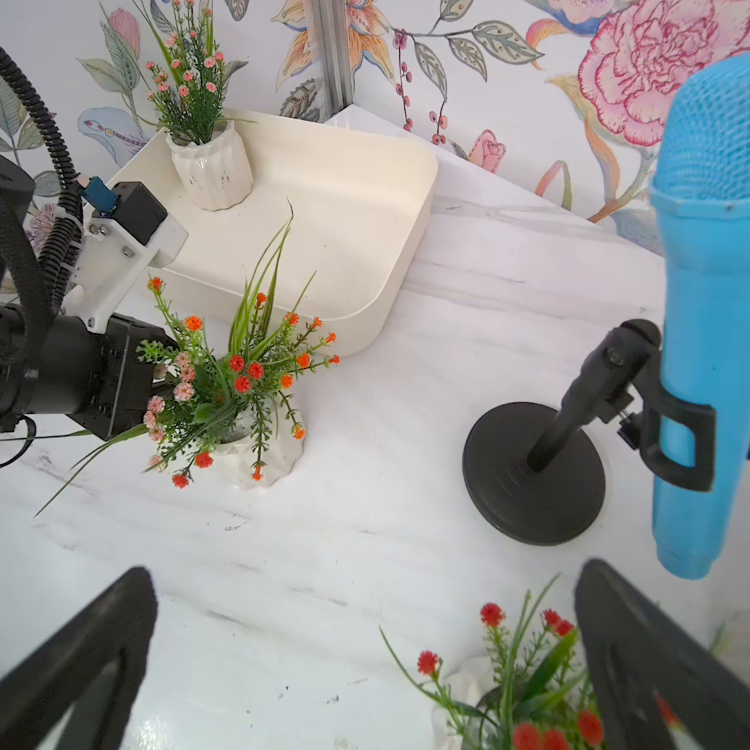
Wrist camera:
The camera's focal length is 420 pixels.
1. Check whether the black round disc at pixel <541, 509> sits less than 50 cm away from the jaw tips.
Yes
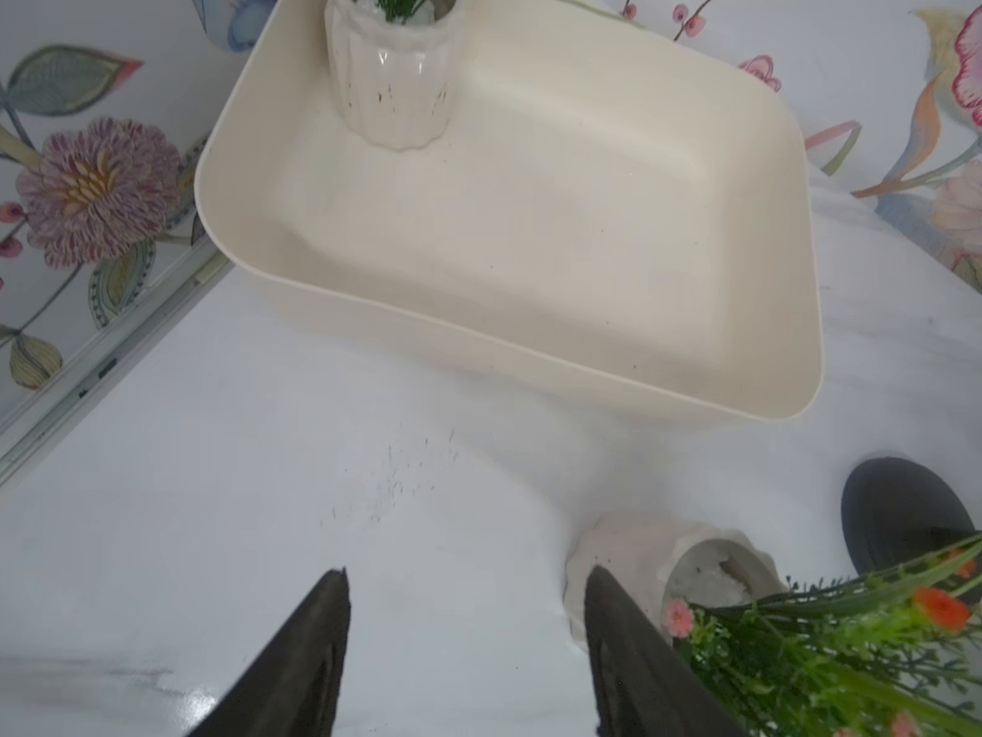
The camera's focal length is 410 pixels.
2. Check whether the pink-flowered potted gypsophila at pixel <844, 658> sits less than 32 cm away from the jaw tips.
Yes
